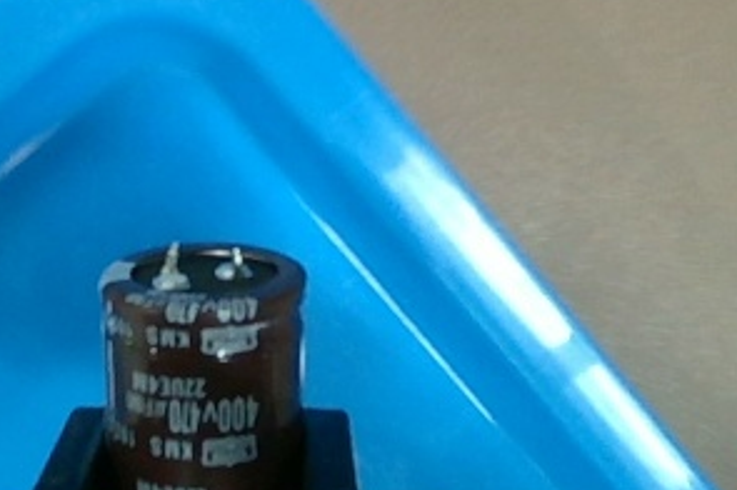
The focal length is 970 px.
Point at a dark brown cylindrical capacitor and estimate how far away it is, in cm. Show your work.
Pixel: (203, 386)
Edge pixels: (106, 425), (301, 425)
Size in pixels = 301 − 106 = 195 px
Real size ≈ 2.9 cm
Depth = focal length × real size ÷ size in pixels = 970 × 2.9 ÷ 195 = 14.4 cm
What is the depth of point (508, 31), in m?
0.20
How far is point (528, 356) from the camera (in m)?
0.17
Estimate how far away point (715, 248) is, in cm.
20.5
